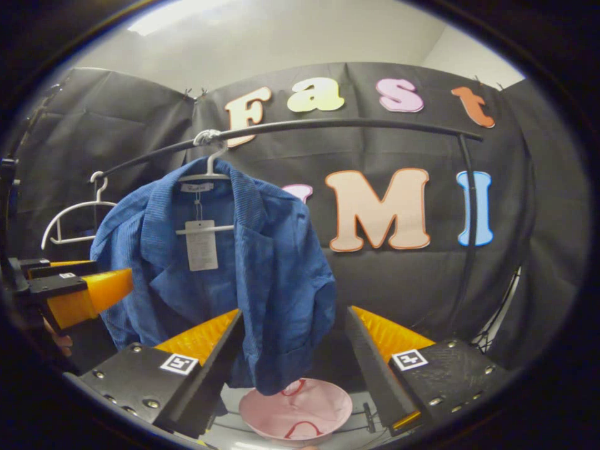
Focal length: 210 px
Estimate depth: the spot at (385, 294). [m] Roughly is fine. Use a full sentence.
In this image, the depth of the spot at (385, 294) is roughly 0.62 m.
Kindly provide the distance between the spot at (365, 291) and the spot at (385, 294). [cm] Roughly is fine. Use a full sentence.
The actual distance between the spot at (365, 291) and the spot at (385, 294) is close to 8 cm.
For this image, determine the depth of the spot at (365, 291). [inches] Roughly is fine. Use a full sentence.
The estimated depth of the spot at (365, 291) from the camera is 26 in.
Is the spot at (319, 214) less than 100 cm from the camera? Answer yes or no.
yes
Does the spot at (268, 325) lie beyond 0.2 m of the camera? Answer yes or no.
yes
